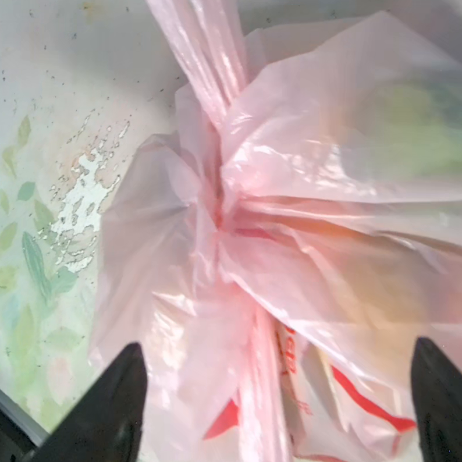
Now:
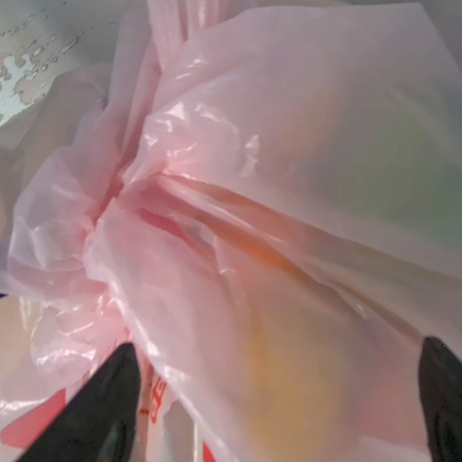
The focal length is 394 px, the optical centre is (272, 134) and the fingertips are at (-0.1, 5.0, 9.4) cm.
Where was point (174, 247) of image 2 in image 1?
[267, 245]
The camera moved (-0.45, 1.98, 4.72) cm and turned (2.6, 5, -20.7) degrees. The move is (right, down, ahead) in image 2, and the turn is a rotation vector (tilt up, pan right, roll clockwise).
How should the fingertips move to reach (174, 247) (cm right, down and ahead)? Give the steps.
In image 1: (267, 245)
Lens distortion: small, but non-square pixels can throw off triangulation
Depth by eye ≈ 12.4 cm
Right of the camera ≈ -3.1 cm
Down from the camera ≈ 3.3 cm
Offset = (right, down, depth) − fingertips = (-3.1, 3.3, 12.4) − (-0.1, 5.0, 9.4) = (-3.0, -1.7, 3.0) cm
Between the fingers? no
